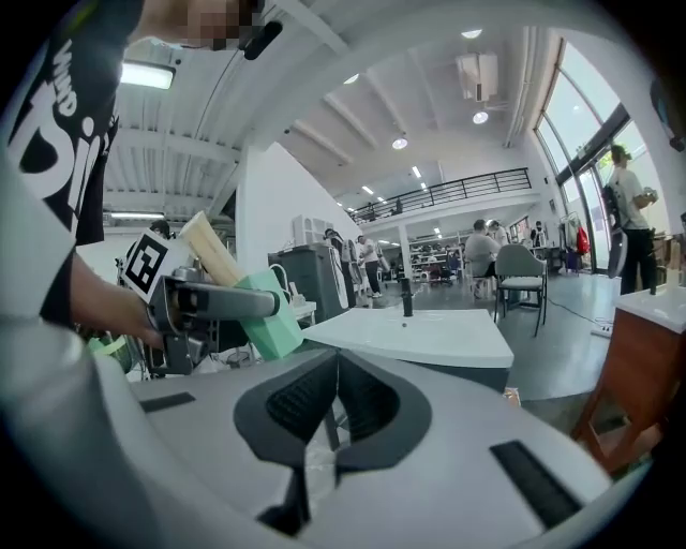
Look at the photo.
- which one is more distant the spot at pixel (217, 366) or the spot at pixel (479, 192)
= spot at pixel (479, 192)
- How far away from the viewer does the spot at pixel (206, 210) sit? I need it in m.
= 2.94
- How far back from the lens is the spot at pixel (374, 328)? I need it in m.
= 0.62
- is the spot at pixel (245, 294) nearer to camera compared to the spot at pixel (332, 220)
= yes
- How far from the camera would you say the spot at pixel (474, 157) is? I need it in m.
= 3.70
